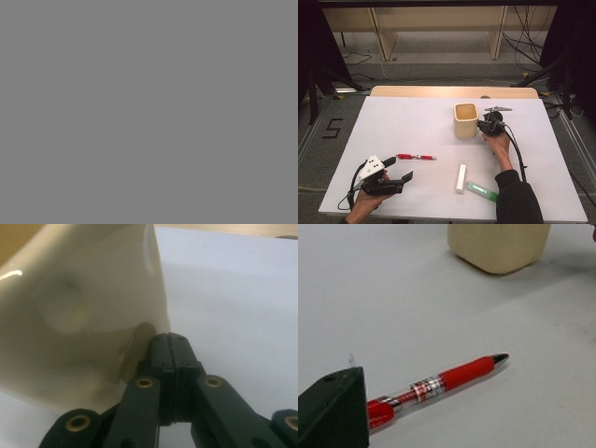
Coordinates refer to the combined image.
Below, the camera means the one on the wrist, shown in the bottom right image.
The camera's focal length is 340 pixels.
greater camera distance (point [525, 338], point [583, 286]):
point [583, 286]
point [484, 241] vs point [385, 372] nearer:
point [385, 372]
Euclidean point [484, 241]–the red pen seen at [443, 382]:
16.5 cm
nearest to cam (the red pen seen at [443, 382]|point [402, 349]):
the red pen seen at [443, 382]
